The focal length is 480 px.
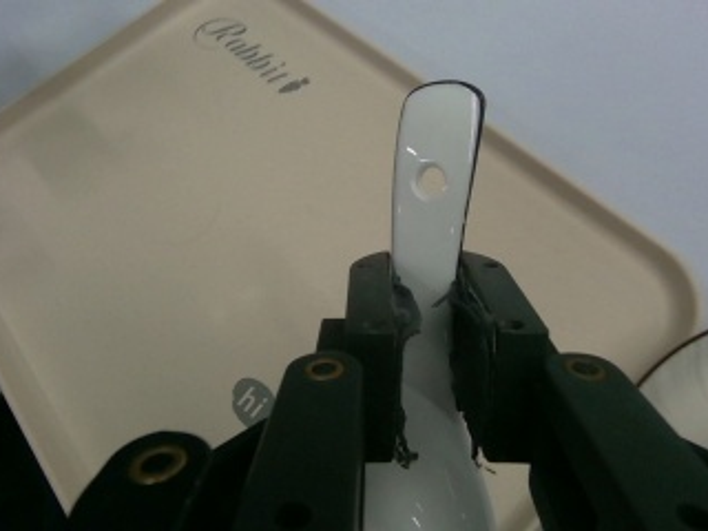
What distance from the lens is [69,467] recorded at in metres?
0.225

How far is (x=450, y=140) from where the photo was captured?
0.286 ft

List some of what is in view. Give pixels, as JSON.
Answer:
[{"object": "white ceramic spoon", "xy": [434, 189]}]

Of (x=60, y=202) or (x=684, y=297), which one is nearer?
(x=684, y=297)

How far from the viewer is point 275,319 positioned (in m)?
0.240

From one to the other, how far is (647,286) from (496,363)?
0.583 feet

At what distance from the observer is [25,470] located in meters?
0.239

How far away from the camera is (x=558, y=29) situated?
285 millimetres

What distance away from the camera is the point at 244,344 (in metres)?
0.238

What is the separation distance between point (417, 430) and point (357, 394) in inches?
1.28

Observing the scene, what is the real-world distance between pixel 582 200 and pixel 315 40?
0.643ft

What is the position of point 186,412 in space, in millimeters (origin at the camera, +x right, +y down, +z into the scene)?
(-78, 69, 229)

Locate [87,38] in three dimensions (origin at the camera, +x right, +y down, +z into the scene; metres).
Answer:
(-0.191, -0.163, 0.355)

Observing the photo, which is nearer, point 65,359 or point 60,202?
point 65,359

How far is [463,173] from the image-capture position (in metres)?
0.087

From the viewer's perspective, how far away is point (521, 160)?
24.4cm

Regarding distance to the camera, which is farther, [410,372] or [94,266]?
[94,266]

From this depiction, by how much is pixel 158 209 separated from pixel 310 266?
101 millimetres
